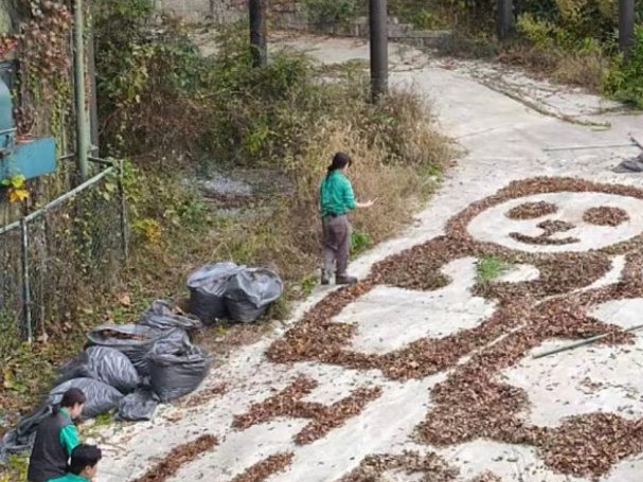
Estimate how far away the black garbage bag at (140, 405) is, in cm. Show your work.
Edge pixels: (118, 405), (159, 405)
Real span ≈ 31.8 cm
Apparent span = 159 - 118 = 41 px
Focal length ≈ 1410 px
Distance = focal length · real span / apparent span = 1410 · 31.8 / 41 = 1093.6 cm
